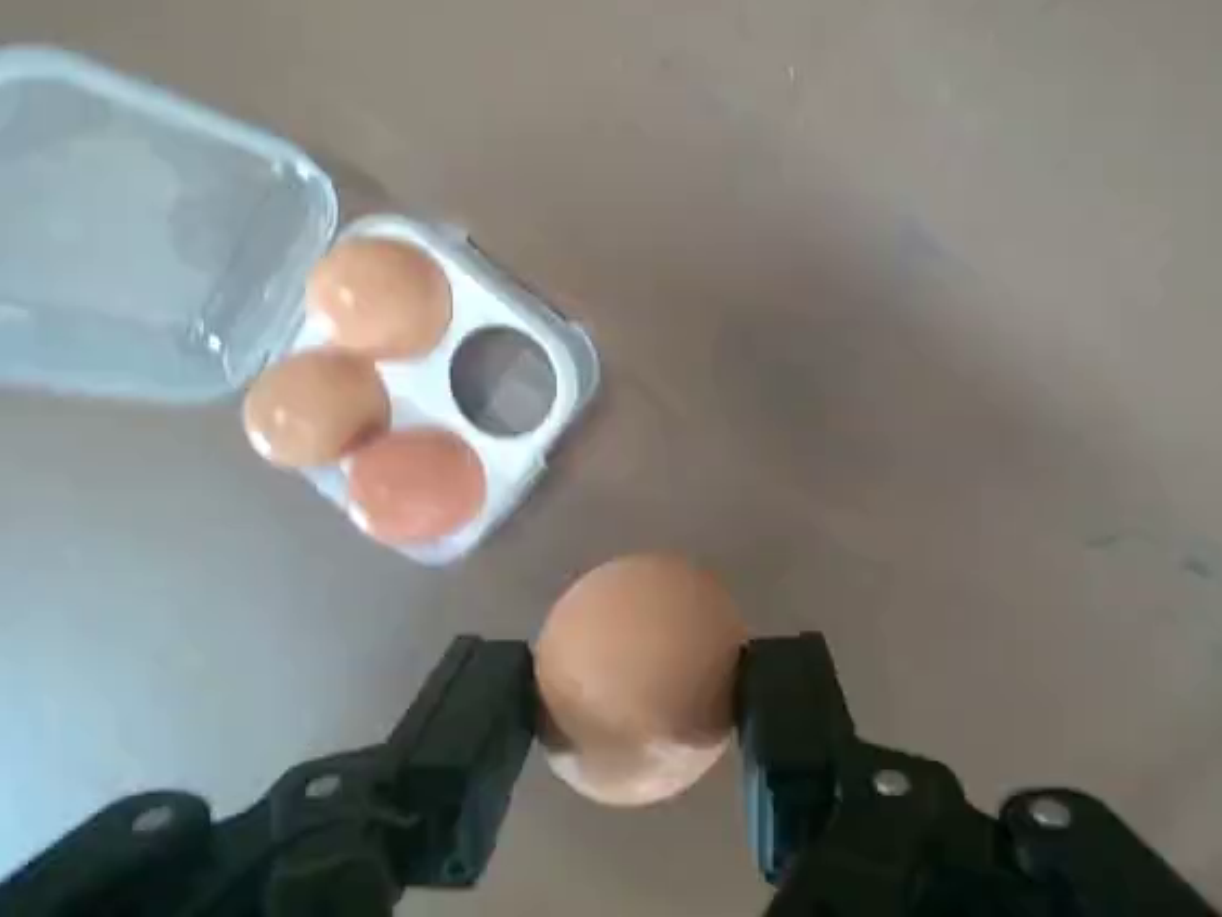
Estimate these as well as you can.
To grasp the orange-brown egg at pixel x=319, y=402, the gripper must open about 5 centimetres.
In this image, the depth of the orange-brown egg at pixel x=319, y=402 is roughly 29 centimetres.
